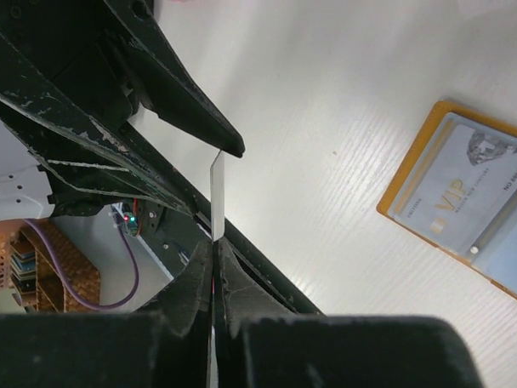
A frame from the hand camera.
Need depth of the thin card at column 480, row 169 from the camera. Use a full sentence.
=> The camera is separated from the thin card at column 480, row 169 by 26.5 cm.
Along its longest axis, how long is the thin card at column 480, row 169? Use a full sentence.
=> Based on the photo, the length of the thin card at column 480, row 169 is estimated at 9.1 cm.
